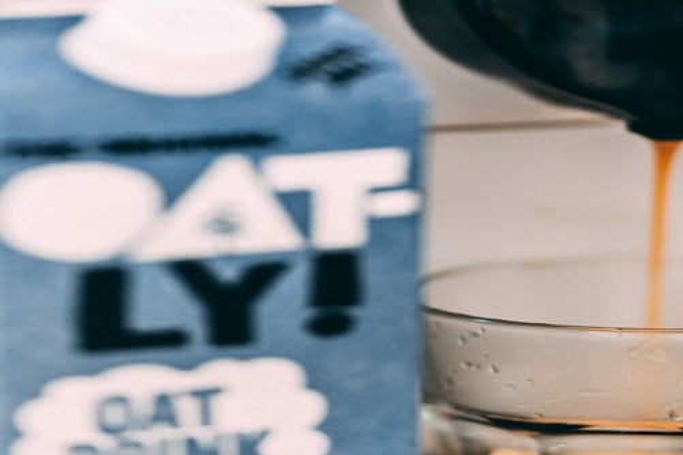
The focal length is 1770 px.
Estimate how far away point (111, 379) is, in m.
0.243
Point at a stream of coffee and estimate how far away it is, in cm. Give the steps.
Pixel: (659, 228)
Opposite edges: (652, 327), (665, 140)
Apparent size = √((665 − 652)² + (327 − 140)²) = 187 px
Real size ≈ 3.4 cm
Depth = focal length × real size / apparent size = 1770 × 3.4 / 187 = 32.2 cm
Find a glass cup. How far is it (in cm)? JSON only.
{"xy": [652, 414], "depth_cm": 29.1}
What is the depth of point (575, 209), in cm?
36.4
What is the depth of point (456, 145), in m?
0.354
